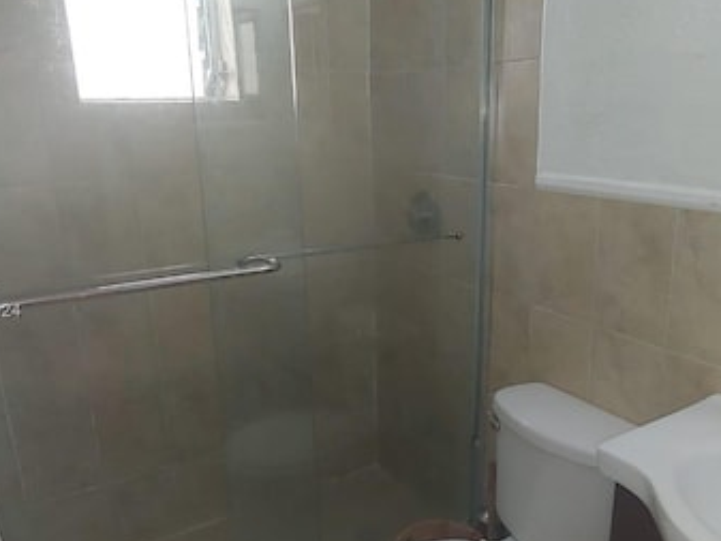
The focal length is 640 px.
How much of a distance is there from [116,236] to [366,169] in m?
0.76

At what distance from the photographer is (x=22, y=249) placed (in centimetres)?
185

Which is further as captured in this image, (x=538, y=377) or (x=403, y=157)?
(x=403, y=157)

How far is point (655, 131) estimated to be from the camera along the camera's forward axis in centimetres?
131

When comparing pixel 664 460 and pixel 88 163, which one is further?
pixel 88 163

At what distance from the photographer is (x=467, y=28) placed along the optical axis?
5.86ft

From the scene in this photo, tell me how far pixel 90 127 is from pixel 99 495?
109 centimetres

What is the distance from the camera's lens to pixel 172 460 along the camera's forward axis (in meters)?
2.11

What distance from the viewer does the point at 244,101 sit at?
1728 millimetres

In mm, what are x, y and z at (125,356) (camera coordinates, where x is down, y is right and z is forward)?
(264, -695, 2020)

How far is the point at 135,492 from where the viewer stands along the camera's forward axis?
2.08 m

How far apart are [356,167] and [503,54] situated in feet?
1.96

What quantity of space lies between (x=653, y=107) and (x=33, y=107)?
1.53m

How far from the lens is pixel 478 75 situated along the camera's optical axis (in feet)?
5.82

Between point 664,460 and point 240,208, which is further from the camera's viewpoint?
point 240,208

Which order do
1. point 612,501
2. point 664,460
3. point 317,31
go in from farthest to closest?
point 317,31
point 612,501
point 664,460

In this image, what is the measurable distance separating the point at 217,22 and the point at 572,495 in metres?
1.43

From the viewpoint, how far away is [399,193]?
2.04 meters

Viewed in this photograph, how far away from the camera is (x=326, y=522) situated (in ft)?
6.49

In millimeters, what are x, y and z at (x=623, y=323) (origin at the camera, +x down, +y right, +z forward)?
(123, 606, 1412)

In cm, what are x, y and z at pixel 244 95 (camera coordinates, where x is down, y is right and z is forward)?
(-44, -28, 173)

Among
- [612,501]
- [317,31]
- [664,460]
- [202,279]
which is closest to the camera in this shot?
[664,460]

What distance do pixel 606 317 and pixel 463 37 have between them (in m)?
0.88
